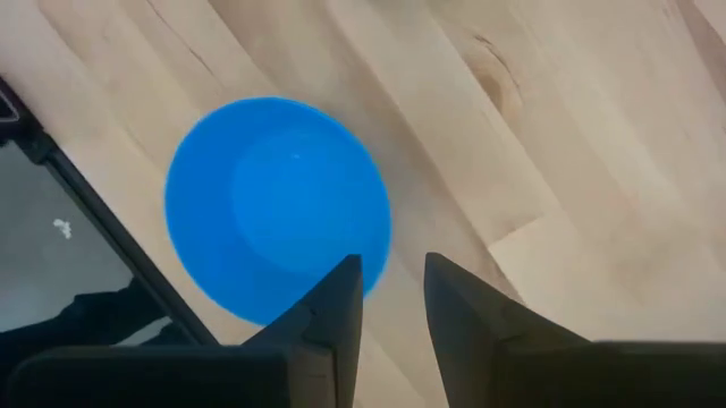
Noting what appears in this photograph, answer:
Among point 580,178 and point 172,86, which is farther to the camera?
point 172,86

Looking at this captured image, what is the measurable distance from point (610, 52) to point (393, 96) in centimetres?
10.6

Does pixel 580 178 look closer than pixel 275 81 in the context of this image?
Yes

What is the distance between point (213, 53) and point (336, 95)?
78 mm

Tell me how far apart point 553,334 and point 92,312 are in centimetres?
33.1

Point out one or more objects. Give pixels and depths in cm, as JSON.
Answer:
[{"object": "light blue bowl", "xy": [278, 204], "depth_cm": 22.7}]

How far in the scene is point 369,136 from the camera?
0.208 metres

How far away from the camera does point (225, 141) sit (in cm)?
20.5

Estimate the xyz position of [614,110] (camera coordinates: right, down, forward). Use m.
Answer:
(0.125, -0.048, 0.180)

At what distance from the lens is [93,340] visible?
0.289 m

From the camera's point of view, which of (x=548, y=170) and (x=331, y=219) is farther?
(x=331, y=219)

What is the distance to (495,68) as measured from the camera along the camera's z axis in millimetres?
187

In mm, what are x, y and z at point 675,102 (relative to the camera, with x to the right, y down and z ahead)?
(150, -50, 174)

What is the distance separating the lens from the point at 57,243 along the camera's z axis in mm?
270

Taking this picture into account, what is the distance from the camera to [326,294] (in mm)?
76

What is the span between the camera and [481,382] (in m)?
0.068

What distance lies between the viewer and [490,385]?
6.4cm

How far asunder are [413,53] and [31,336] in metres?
0.373
